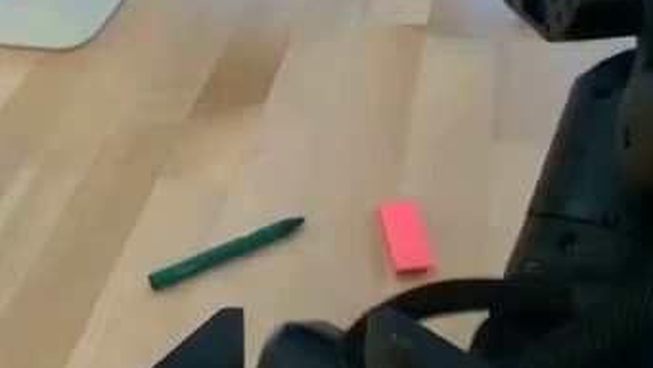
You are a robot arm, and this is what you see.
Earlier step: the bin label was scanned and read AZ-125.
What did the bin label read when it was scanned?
AZ-125

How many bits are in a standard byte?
Eight bits

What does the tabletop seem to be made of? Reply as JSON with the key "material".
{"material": "wood"}

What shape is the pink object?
A rectangular block

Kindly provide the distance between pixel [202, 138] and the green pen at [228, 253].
10.0 centimetres.

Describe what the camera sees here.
The camera looks down at a light surface with a dark green crayon-like stick and a small pink block lying on it. Black robot or gripper parts fill the right side and the bottom edge. A pale object with a rounded corner is partly visible at the top left.

